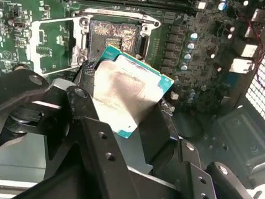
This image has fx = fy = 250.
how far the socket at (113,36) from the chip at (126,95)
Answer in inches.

Roughly 6.4 in.

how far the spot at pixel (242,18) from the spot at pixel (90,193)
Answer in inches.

Roughly 11.3 in.

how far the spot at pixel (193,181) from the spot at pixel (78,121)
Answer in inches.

Roughly 1.9 in.

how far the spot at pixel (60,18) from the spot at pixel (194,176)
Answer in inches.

Roughly 9.6 in.

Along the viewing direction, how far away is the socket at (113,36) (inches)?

Roughly 11.5 in.

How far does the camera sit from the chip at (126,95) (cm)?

Roughly 14.6 cm.

